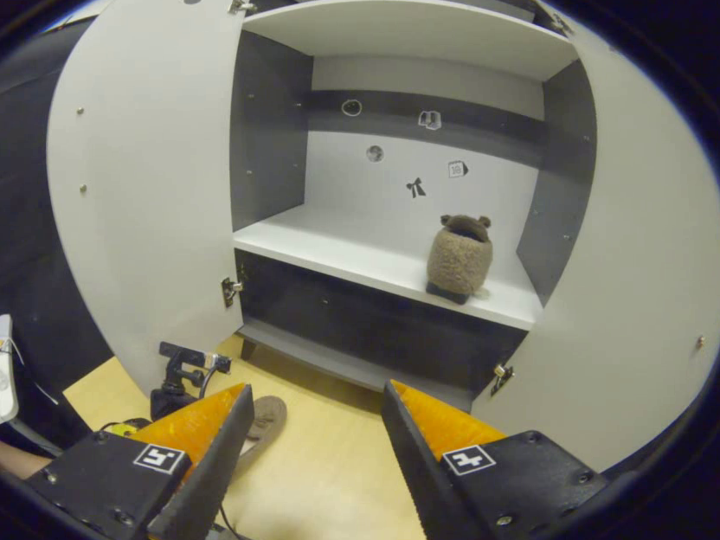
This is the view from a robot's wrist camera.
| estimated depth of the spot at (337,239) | 18.4 in |
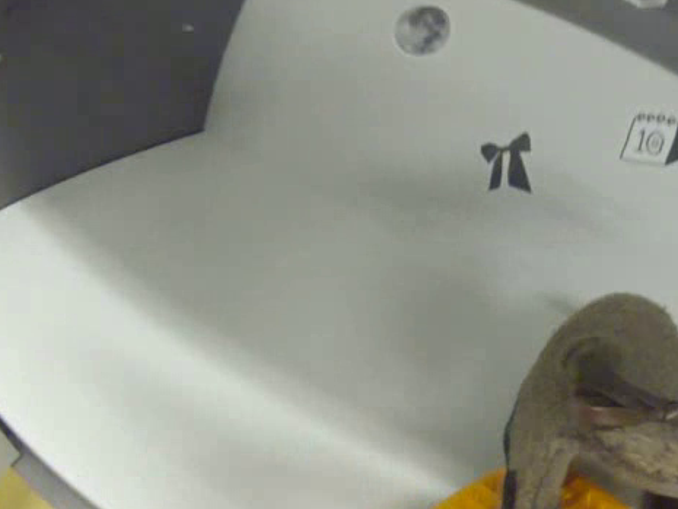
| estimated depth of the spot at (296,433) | 7.5 in |
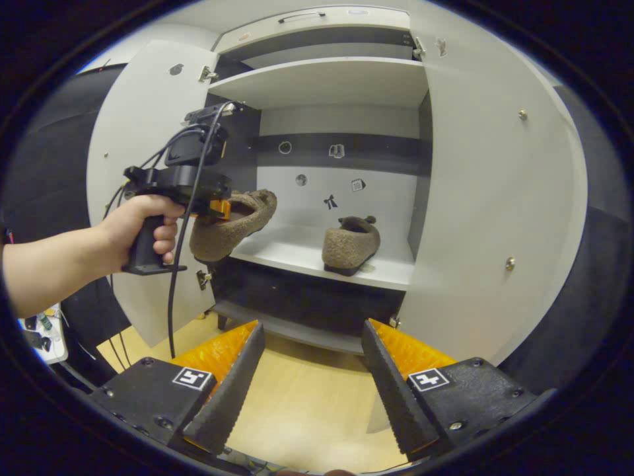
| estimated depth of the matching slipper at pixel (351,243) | 13.1 in |
